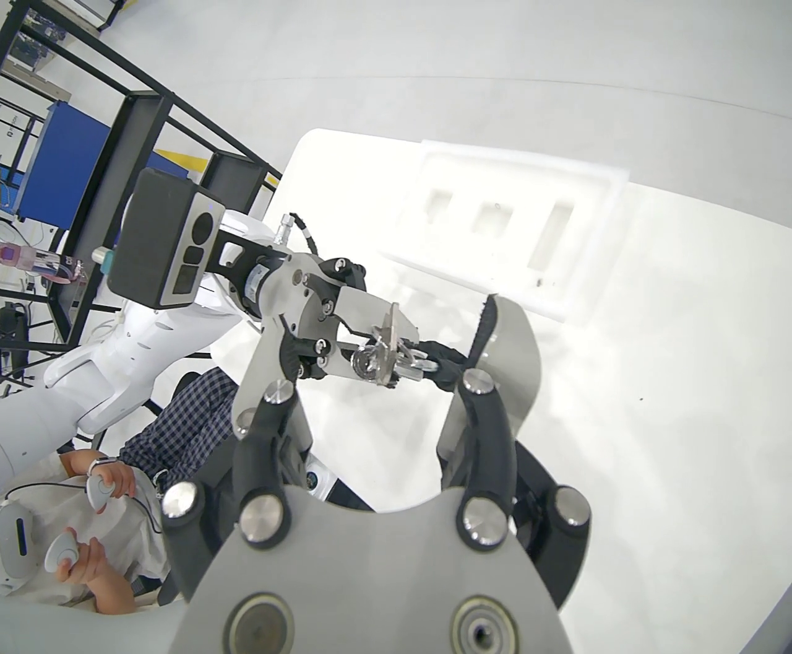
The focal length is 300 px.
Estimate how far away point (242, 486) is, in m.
0.064
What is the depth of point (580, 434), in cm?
36.2
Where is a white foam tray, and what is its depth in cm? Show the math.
Location: (512, 223)
Edge pixels: (413, 180), (597, 248)
Size in the image = √((597 − 413)² + (248 − 180)²) = 196 px
True size ≈ 29.5 cm
Depth = focal length × true size ÷ size in the image = 300 × 29.5 ÷ 196 = 45.2 cm
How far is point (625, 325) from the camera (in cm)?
35.7
